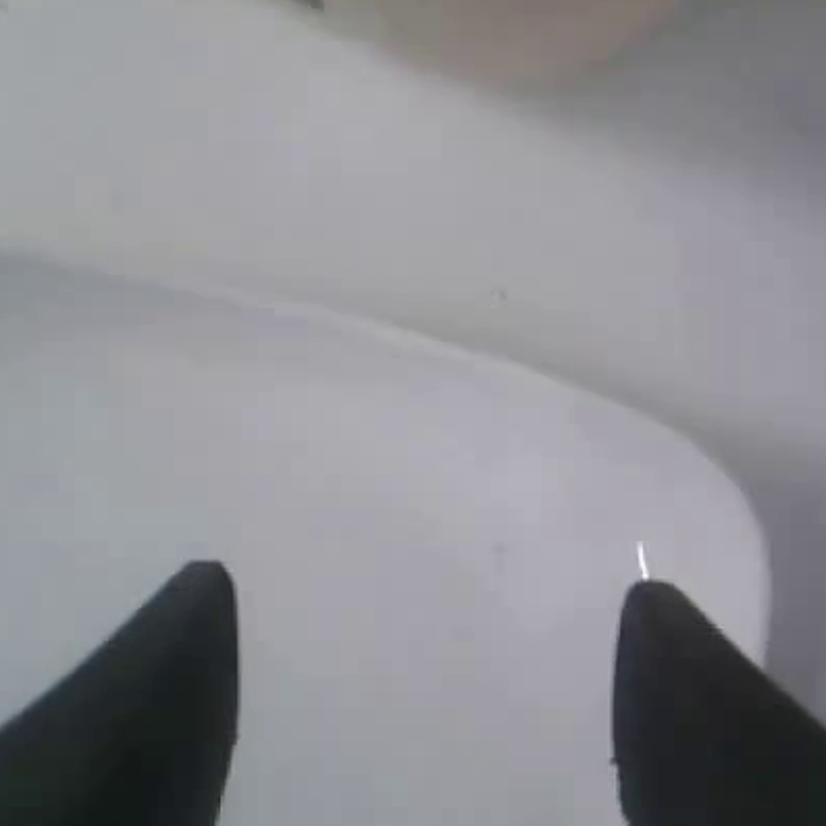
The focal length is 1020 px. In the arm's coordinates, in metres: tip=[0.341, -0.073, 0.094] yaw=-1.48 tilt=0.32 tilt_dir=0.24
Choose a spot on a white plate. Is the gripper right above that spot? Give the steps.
White plate: pixel (17, 437)
Going straight down, the gripper lands at: (448, 564)
Offset right in the image ≈ -0.093 m
Offset up in the image ≈ 0.025 m
Image right, in the arm's axes = (cos(yaw), sin(yaw)) = (cos(-1.48), sin(-1.48)) = (0.091, -0.996)
Image up, in the arm's axes = (-sin(yaw), cos(yaw)) = (0.996, 0.091)
Move = offset right × image right + offset up × image up = -0.093 × (0.091, -0.996) + 0.025 × (0.996, 0.091) = (0.016, 0.095) m
Goal = tip + move = (0.341, -0.073) + (0.016, 0.095) = (0.357, 0.022) m
Length of the move = √(0.016² + 0.095²) = 0.096 m
Lined up (within 0.02 m)? 0.096 ≥ 0.02, so no
